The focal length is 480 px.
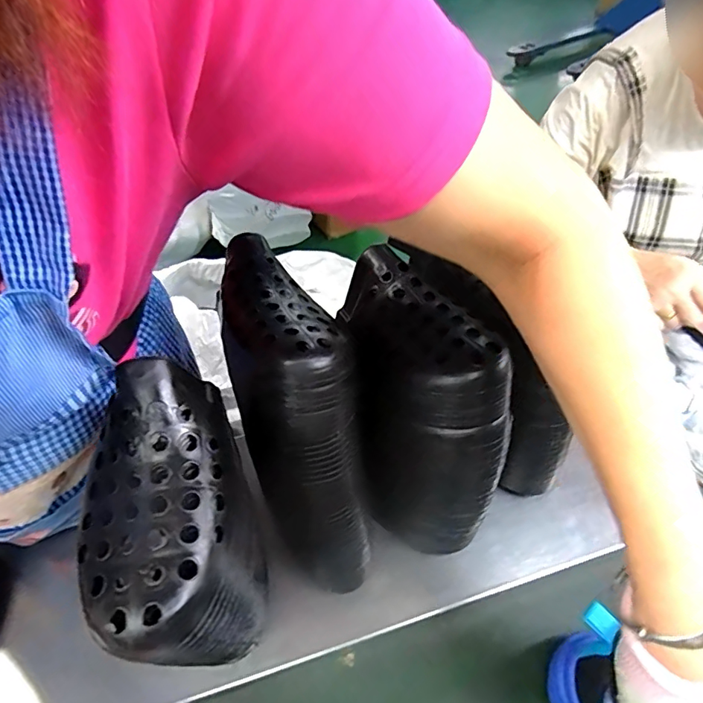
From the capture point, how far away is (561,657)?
0.388 meters

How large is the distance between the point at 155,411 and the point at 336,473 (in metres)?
0.136

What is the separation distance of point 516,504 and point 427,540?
0.118 meters

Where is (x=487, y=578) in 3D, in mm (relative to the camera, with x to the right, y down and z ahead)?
(128, 214, 450)

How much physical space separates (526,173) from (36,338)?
0.231 metres

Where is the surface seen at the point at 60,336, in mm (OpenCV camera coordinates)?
(-128, -6, 210)

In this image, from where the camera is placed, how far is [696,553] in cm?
22.6

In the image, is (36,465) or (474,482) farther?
(474,482)

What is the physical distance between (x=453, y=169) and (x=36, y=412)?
227mm

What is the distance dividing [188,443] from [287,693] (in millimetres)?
281

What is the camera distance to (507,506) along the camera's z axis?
0.502 metres

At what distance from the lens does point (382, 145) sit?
18.8cm

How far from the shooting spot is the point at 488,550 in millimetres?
466

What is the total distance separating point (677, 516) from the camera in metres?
0.226

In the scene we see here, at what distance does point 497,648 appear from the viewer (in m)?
0.431

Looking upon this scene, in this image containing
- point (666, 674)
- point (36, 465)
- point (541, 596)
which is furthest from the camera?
point (541, 596)

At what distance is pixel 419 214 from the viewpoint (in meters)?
0.236

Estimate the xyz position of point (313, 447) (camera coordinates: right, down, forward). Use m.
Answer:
(-0.026, 0.065, 0.322)

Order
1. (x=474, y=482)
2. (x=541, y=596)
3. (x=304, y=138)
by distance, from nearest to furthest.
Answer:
(x=304, y=138), (x=474, y=482), (x=541, y=596)

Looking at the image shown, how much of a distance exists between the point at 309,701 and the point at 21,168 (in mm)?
437

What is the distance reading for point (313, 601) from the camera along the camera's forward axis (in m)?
0.439

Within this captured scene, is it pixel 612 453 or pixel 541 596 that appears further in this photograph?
pixel 541 596

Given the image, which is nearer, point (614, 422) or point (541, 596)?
point (614, 422)
